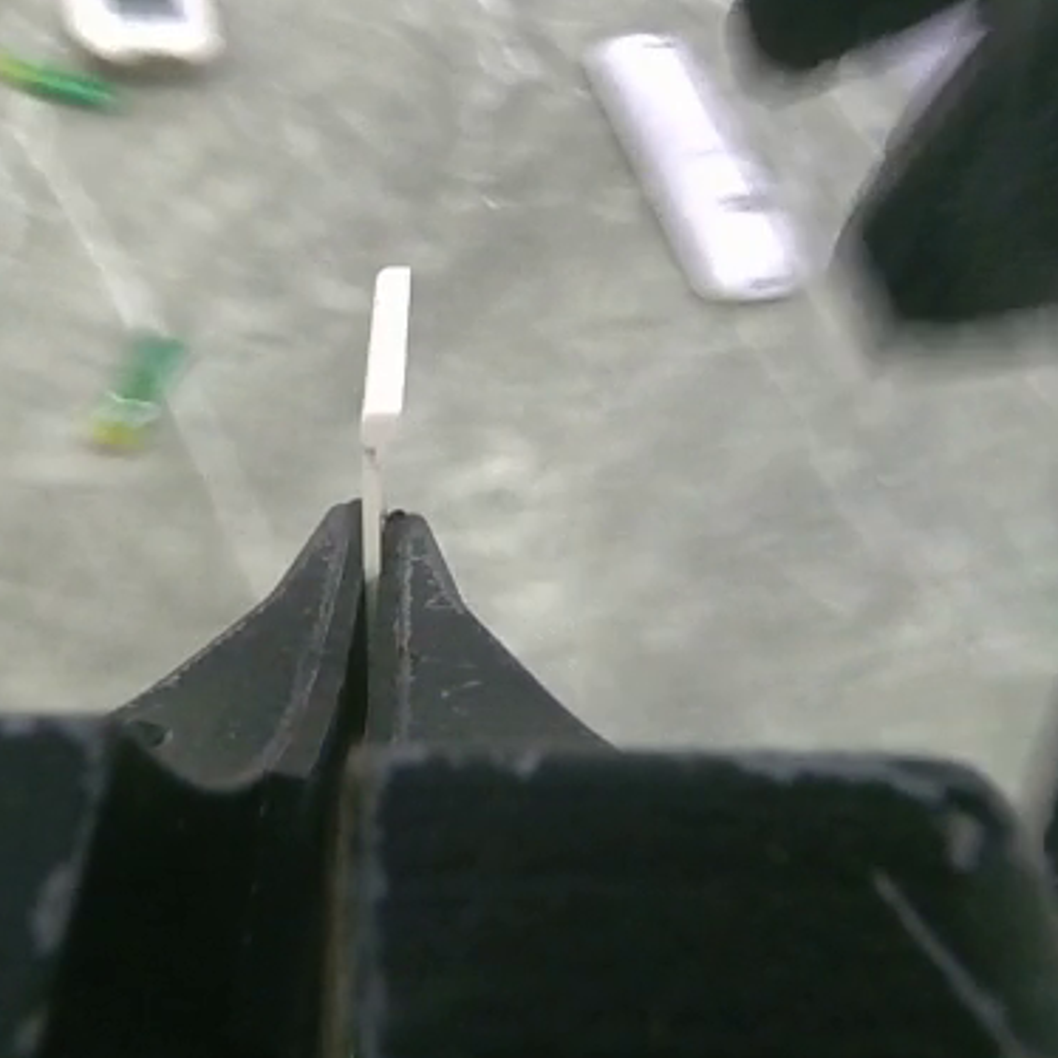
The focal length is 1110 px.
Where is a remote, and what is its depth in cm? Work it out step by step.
Position in the image: (711, 199)
Edges: (646, 193), (737, 147)
Apparent size = √((737 - 646)² + (193 - 147)²) = 102 px
True size ≈ 4.5 cm
Depth = focal length × true size / apparent size = 1110 × 4.5 / 102 = 49.0 cm
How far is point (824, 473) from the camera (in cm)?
41.9
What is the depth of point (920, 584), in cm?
40.4
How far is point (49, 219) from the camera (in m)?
0.380
